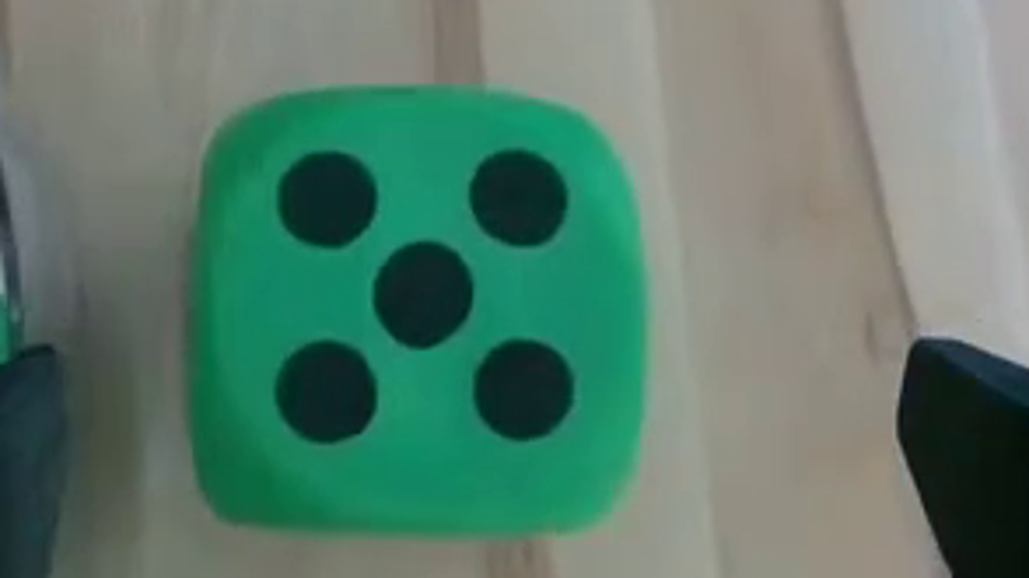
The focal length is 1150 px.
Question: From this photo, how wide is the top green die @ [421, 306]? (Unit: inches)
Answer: 3.0 in.

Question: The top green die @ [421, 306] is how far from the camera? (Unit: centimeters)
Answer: 19.3 cm.

